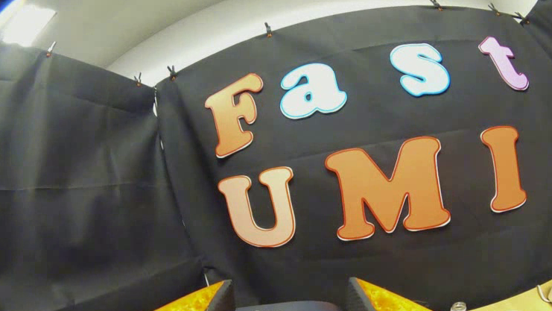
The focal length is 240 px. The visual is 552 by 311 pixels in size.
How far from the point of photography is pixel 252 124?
92.4cm

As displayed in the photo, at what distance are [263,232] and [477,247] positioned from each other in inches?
30.31

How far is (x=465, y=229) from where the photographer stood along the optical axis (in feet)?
1.730

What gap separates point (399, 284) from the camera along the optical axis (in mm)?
586

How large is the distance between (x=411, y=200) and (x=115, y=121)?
3.956 ft

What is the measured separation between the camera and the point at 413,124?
0.657 metres

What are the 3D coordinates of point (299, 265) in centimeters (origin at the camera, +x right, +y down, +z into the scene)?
(7.9, 43.5, 75.2)

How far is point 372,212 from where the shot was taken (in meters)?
0.673

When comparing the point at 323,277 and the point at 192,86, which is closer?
the point at 323,277

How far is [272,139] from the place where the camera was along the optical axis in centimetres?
87.2

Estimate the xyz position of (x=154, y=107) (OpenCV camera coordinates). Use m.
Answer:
(-0.678, -0.325, 1.199)

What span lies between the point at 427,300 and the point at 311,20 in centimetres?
132.2

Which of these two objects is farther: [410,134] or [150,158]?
[150,158]

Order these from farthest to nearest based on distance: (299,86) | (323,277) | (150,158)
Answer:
(150,158), (299,86), (323,277)

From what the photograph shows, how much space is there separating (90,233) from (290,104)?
86.6cm

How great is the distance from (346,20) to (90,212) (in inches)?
49.76

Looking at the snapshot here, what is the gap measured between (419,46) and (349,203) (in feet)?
2.311

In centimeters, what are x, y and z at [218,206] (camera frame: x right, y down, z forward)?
(-25.2, 24.8, 99.0)

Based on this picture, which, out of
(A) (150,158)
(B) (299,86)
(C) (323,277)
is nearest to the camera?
(C) (323,277)

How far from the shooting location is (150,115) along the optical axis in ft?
3.745

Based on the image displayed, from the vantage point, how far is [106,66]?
154.5cm

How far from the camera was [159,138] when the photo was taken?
1.141 m

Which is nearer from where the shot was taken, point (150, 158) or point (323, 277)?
point (323, 277)
